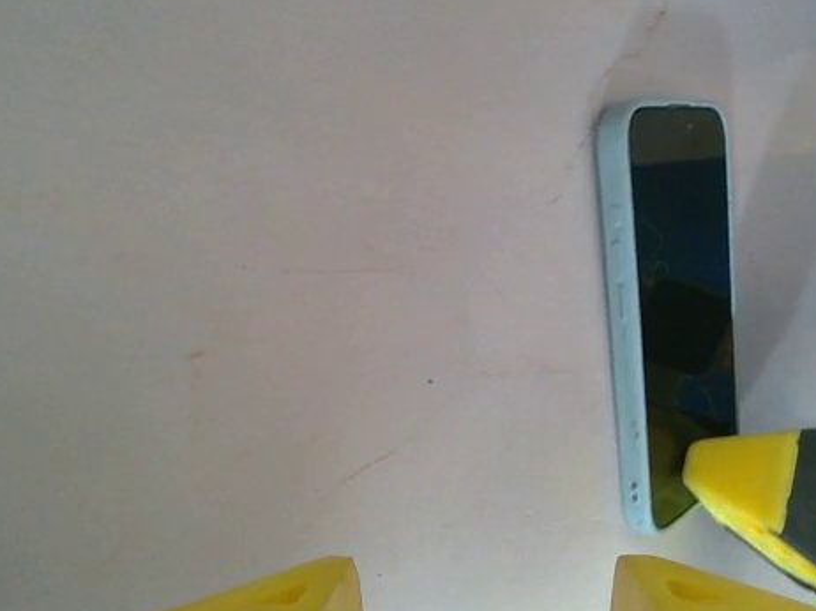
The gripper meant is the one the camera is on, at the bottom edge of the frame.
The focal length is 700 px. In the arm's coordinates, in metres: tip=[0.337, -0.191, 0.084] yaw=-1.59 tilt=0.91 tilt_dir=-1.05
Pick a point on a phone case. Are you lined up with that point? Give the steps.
Phone case: pixel (615, 301)
Where the gripper would land if lowered straight down: (238, 502)
Gap right in the picture ≈ 0.131 m
Gap up in the picture ≈ 0.042 m
Picture right, in the arm's axes = (cos(yaw), sin(yaw)) = (cos(-1.59), sin(-1.59)) = (-0.019, -1.000)
Picture up, in the arm's axes = (-sin(yaw), cos(yaw)) = (1.000, -0.019)
Move = gap right × picture right + gap up × picture up = 0.131 × (-0.019, -1.000) + 0.042 × (1.000, -0.019) = (0.040, -0.132) m
Goal = tip + move = (0.337, -0.191) + (0.040, -0.132) = (0.377, -0.323) m
Distance to move = √(0.040² + (-0.132)²) = 0.138 m
Lined up (within 0.02 m)? 0.138 ≥ 0.02, so no
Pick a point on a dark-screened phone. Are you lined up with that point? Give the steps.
Dark-screened phone: pixel (680, 281)
Where the gripper would land if lowered straight down: (238, 502)
Gap right in the picture ≈ 0.161 m
Gap up in the picture ≈ 0.048 m
Picture right, in the arm's axes = (cos(yaw), sin(yaw)) = (cos(-1.59), sin(-1.59)) = (-0.019, -1.000)
Picture up, in the arm's axes = (-sin(yaw), cos(yaw)) = (1.000, -0.019)
Move = gap right × picture right + gap up × picture up = 0.161 × (-0.019, -1.000) + 0.048 × (1.000, -0.019) = (0.045, -0.162) m
Goal = tip + move = (0.337, -0.191) + (0.045, -0.162) = (0.382, -0.353) m
Distance to move = √(0.045² + (-0.162)²) = 0.168 m
Lined up (within 0.02 m)? 0.168 ≥ 0.02, so no
